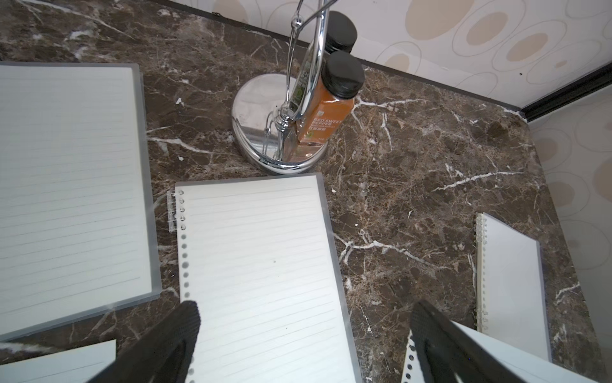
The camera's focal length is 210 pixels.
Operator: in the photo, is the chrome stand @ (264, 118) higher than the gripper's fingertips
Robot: yes
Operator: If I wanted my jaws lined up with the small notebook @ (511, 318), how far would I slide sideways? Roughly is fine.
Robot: 34 cm right
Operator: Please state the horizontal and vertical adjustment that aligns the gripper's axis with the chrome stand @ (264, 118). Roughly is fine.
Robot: 5 cm left, then 4 cm up
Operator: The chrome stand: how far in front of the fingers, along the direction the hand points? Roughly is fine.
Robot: around 24 cm
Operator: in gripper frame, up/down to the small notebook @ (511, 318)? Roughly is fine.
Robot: 24 cm down
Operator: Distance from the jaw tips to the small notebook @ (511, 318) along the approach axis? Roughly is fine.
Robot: around 16 cm
